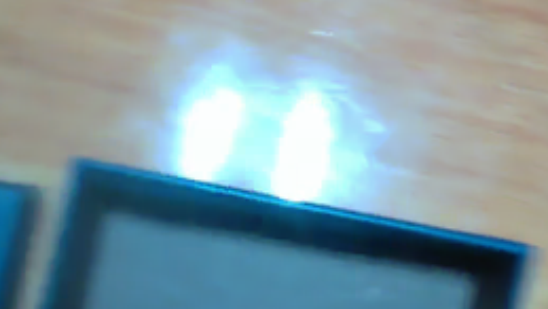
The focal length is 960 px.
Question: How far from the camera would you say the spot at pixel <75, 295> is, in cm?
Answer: around 34.0 cm

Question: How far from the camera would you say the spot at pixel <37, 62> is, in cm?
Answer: around 37.0 cm

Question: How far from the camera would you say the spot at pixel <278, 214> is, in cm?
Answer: around 32.1 cm

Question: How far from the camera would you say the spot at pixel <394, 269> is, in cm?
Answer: around 35.7 cm

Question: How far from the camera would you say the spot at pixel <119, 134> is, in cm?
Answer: around 36.7 cm

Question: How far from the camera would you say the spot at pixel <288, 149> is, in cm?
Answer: around 36.6 cm

